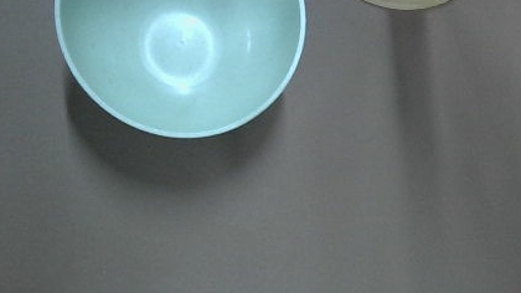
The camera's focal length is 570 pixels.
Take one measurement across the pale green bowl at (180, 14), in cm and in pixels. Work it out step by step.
True size ≈ 13.2 cm
Edge pixels: (56, 16), (304, 16)
Apparent size = 304 - 56 = 248 px
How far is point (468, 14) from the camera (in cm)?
39.2
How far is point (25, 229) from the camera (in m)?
0.343
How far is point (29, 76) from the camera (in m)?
0.348
